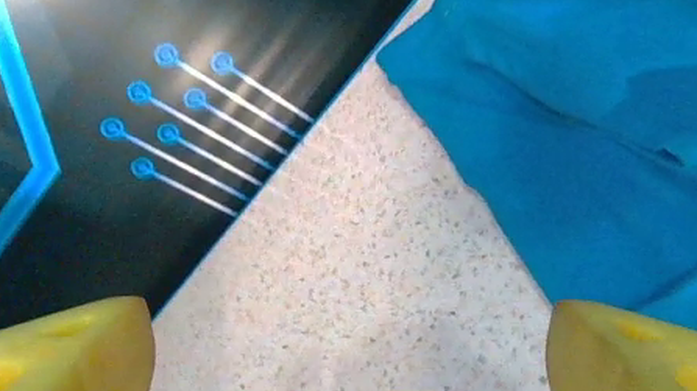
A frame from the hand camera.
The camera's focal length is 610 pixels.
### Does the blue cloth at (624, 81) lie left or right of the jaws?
right

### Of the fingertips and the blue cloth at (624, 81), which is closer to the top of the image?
the blue cloth at (624, 81)

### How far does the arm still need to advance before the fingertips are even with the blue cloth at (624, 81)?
roughly 8 in

